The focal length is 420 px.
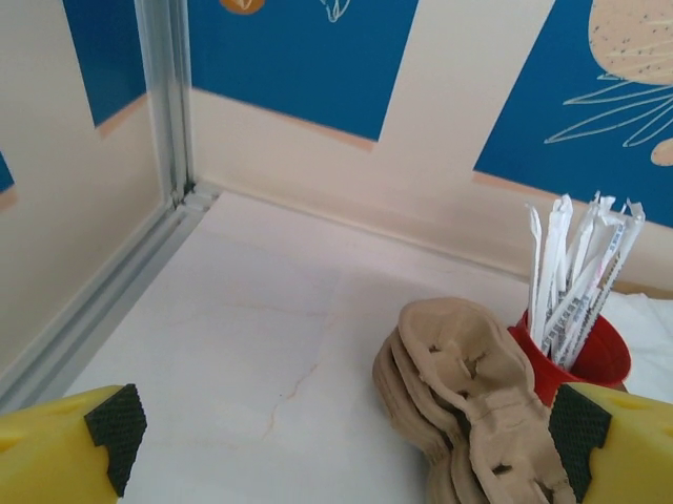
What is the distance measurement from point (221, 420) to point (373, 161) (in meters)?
0.353

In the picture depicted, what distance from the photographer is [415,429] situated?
0.331 meters

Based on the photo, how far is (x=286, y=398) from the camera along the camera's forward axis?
0.396 m

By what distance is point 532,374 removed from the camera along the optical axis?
1.100 ft

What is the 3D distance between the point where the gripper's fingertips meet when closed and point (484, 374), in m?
0.309

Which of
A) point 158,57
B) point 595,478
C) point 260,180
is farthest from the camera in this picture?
point 260,180

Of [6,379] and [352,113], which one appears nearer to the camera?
[6,379]

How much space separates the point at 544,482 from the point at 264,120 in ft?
1.584

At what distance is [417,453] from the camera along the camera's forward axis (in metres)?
0.381

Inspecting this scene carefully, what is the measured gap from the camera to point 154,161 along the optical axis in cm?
56.2

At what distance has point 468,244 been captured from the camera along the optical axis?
0.593 meters

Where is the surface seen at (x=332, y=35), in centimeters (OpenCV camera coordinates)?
(-0.5, -23.6, 44.9)

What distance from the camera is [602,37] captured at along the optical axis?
0.395 metres

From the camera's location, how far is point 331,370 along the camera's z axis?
0.427 metres

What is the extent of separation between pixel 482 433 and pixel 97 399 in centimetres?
27.0

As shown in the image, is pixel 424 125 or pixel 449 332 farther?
pixel 424 125

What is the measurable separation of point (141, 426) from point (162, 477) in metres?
0.291

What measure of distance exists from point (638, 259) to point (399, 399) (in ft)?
1.390

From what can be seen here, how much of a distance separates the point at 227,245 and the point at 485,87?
354 millimetres

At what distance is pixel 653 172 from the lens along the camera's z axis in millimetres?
468

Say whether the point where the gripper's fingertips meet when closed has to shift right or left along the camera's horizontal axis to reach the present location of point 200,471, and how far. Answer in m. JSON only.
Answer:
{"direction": "left", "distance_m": 0.114}

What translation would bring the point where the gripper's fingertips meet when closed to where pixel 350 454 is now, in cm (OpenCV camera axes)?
(1.1, 14.8, 27.7)

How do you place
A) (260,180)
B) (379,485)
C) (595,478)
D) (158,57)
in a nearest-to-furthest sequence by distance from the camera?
(595,478) → (379,485) → (158,57) → (260,180)

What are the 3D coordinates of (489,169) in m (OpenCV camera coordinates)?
(0.189, -0.101, 0.511)

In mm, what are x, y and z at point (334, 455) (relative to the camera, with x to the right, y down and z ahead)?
(-2, 182, 367)

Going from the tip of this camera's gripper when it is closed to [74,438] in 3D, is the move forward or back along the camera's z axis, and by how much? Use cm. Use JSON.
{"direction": "back", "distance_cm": 2.1}
